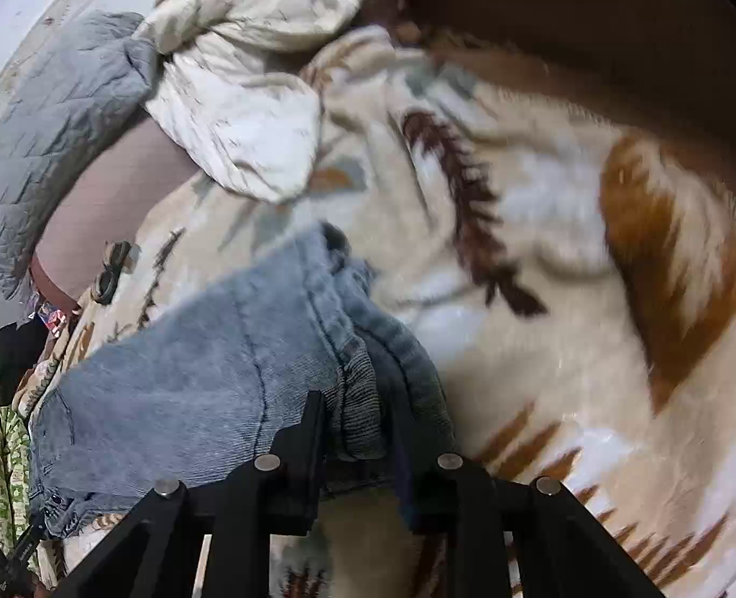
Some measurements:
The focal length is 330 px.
Out of the surface at column 343, row 58 and the surface at column 453, row 232, the one further from the camera is the surface at column 343, row 58.
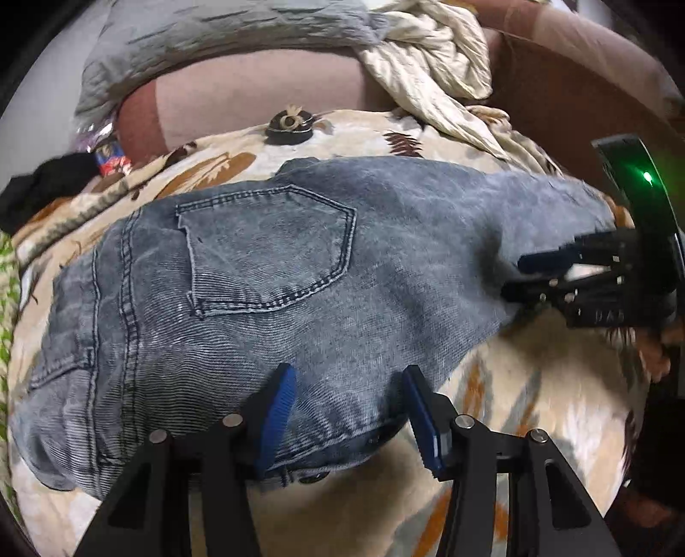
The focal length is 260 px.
Out of the surface at column 294, row 467 and the surface at column 215, row 260, the one further from the camera is the surface at column 215, row 260.
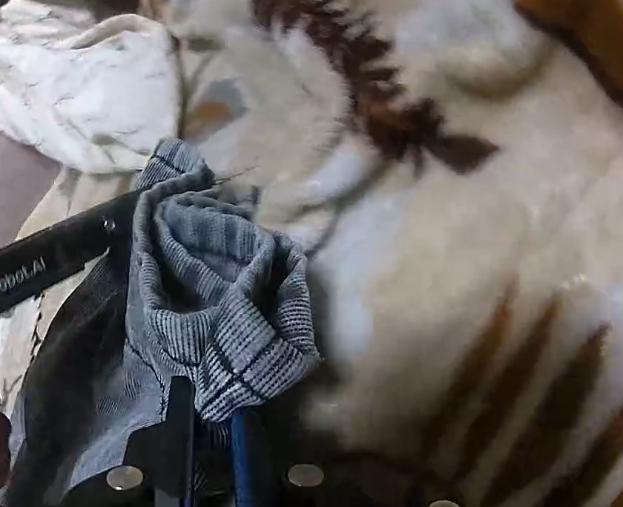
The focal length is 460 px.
Out of the surface at column 452, row 138 and the surface at column 40, row 50, the one further from the camera is the surface at column 40, row 50.
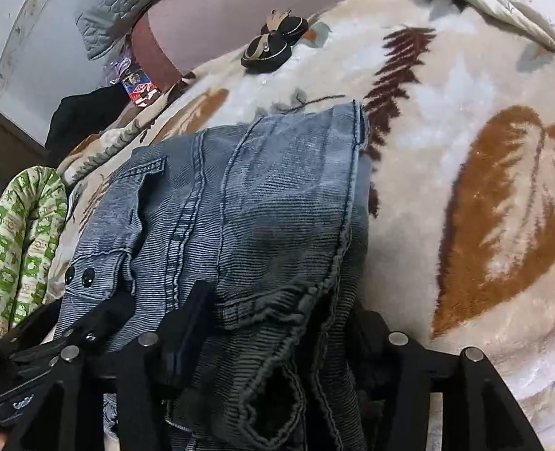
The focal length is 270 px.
Out of the surface at column 94, row 409 and the surface at column 409, row 52, the one further from the camera is the surface at column 409, row 52.
